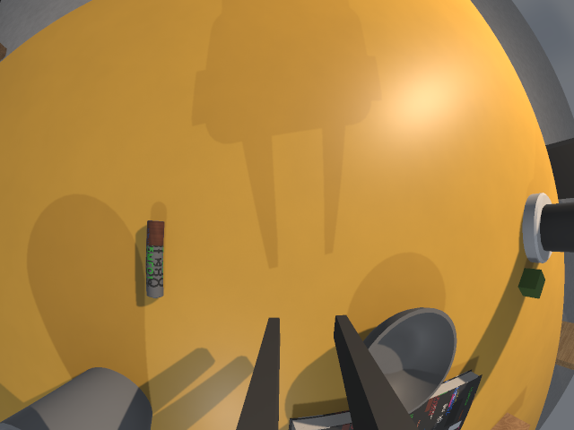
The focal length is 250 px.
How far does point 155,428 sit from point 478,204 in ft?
1.095

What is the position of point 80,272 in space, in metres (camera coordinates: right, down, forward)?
(-0.135, 0.038, 0.124)

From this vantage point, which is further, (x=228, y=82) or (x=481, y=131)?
(x=481, y=131)

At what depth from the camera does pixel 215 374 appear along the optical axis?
5.43 inches

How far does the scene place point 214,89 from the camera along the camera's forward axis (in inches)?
5.82

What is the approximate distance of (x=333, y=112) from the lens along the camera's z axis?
163mm

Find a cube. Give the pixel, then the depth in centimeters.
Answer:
(532, 283), 18.6 centimeters

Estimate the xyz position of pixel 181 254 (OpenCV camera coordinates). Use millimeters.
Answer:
(-62, 24, 139)

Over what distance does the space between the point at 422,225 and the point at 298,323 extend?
4.58 inches

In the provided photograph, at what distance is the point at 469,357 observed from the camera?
18.3cm

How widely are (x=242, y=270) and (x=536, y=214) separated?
0.322m

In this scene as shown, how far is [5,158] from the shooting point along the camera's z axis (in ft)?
0.358

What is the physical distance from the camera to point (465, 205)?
185mm

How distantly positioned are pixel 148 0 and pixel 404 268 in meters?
0.306

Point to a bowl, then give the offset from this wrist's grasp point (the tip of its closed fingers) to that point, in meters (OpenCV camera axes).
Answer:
(414, 352), offset (0.092, 0.054, 0.046)

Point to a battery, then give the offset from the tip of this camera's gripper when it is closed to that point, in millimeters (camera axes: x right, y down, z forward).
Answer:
[154, 258], offset (-84, -31, 9)

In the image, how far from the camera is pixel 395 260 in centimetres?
16.7

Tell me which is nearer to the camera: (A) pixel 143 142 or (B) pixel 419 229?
(A) pixel 143 142

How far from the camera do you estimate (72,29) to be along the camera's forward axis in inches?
4.84
